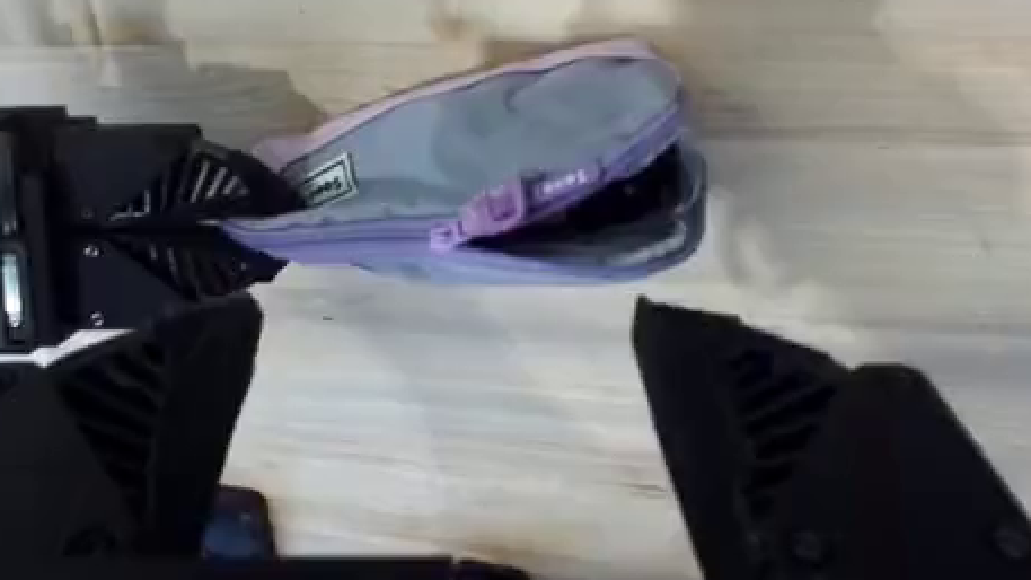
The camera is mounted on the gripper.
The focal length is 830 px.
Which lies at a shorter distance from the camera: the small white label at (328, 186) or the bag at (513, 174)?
bag

